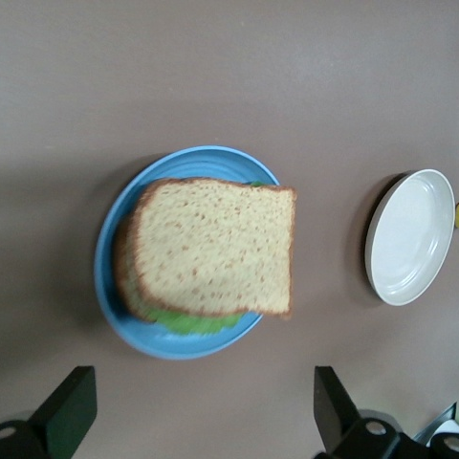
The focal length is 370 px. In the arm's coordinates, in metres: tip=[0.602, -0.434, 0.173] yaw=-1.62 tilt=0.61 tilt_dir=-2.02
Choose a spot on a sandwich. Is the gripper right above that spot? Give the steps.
Sandwich: pixel (212, 249)
Going straight down, the gripper lands at: (105, 260)
Gap right in the picture ~ 0.064 m
Gap up in the picture ~ 0.014 m
Picture right, in the arm's axes = (cos(yaw), sin(yaw)) = (cos(-1.62), sin(-1.62)) = (-0.049, -0.999)
Picture up, in the arm's axes = (-sin(yaw), cos(yaw)) = (0.999, -0.049)
Move = gap right * picture right + gap up * picture up = 0.064 * (-0.049, -0.999) + 0.014 * (0.999, -0.049) = (0.011, -0.065) m
Goal = tip + move = (0.602, -0.434) + (0.011, -0.065) = (0.613, -0.499) m
Distance to move = sqrt(0.011**2 + (-0.065)**2) = 0.066 m
Lined up (within 0.02 m)? 0.066 >= 0.02, so no
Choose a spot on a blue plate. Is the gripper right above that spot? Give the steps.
Blue plate: pixel (109, 277)
Going straight down, the gripper lands at: (105, 260)
Gap right in the picture ~ 0.002 m
Gap up in the picture ~ -0.017 m
Picture right, in the arm's axes = (cos(yaw), sin(yaw)) = (cos(-1.62), sin(-1.62)) = (-0.049, -0.999)
Picture up, in the arm's axes = (-sin(yaw), cos(yaw)) = (0.999, -0.049)
Move = gap right * picture right + gap up * picture up = 0.002 * (-0.049, -0.999) + (-0.017) * (0.999, -0.049) = (-0.017, -0.001) m
Goal = tip + move = (0.602, -0.434) + (-0.017, -0.001) = (0.585, -0.435) m
Distance to move = sqrt((-0.017)**2 + (-0.001)**2) = 0.017 m
Lined up (within 0.02 m)? 0.017 < 0.02, so yes
